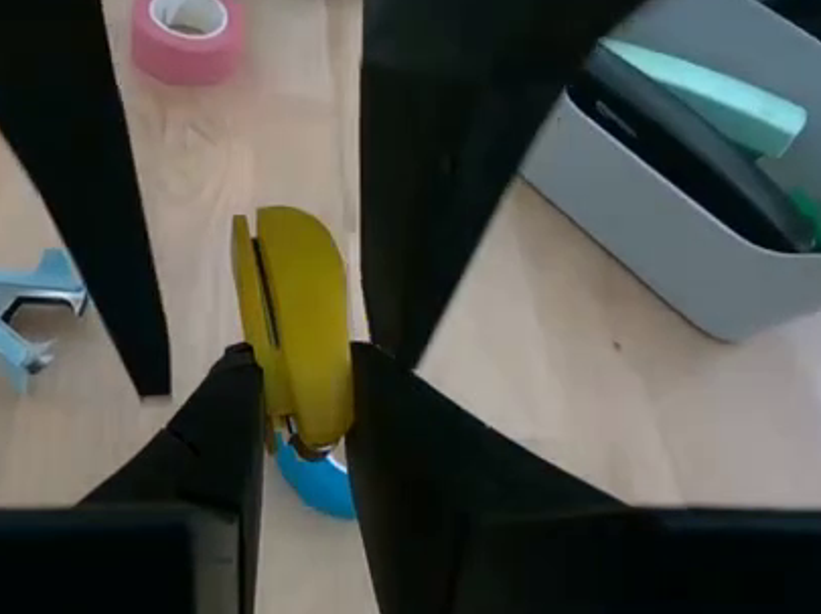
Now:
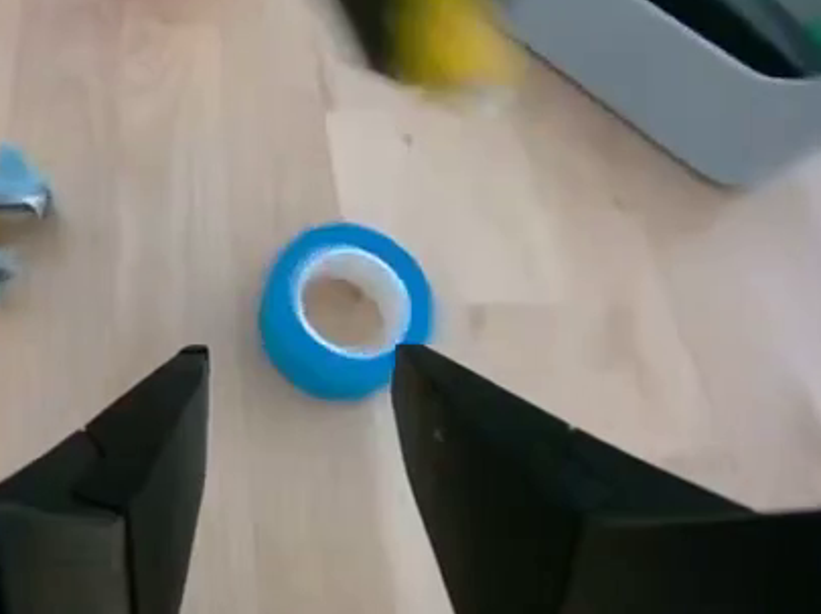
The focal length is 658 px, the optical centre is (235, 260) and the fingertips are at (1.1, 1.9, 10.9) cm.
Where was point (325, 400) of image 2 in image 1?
[331, 515]
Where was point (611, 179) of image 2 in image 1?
[610, 323]
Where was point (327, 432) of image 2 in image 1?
[330, 547]
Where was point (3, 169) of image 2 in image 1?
[46, 265]
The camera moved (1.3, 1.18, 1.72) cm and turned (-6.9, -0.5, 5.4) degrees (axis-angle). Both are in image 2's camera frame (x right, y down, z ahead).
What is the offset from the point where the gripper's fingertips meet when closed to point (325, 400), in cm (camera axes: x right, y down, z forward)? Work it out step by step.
Same point in image 1: (331, 515)
Lens distortion: small
Without the rotation = (331, 515) rotated by (6.9, 0.5, -5.4) degrees = (352, 418)
Disparity in x = 352 - 325 = 27 px
Pixels from centre = 352 - 235 = 117 px
Depth = (focal length * move right - pixels from centre * move ahead) / disparity = (658 * 1.3 - 117 * 1.72) / 27 = (855.4 - 201.24) / 27 = 654.16 / 27 = 24.2 cm
Right of the camera = (x - centre x) * depth / focal length = (325 - 235) * 24.2 / 658 = 3.3 cm
Down from the camera = (y - centre y) * depth / focal length = (400 - 260) * 24.2 / 658 = 5.1 cm
Offset = (right, down, depth) - fingertips = (3.3, 5.1, 24.2) - (1.1, 1.9, 10.9) = (2.2, 3.2, 13.3) cm
Would closing now pinch that exact spot? no
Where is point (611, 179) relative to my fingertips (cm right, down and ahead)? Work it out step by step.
Same point in image 1: (610, 323)
Lens distortion: small
Without the rotation = (610, 323) rotated by (6.9, 0.5, -5.4) degrees = (618, 208)
Disparity in y = 208 - 179 = 29 px
Pixels from centre = 208 - 260 = -52 px
Depth = (focal length * move down - pixels from centre * move ahead) / disparity = (658 * 1.18 - (-52) * 1.72) / 29 = (776.44 - (-89.44)) / 29 = 865.88 / 29 = 29.9 cm
Right of the camera: about 17.3 cm
Down from the camera: about -3.7 cm
Offset = (right, down, depth) - fingertips = (17.3, -3.7, 29.9) - (1.1, 1.9, 10.9) = (16.2, -5.6, 19.0) cm
Would closing now pinch that exact spot? no
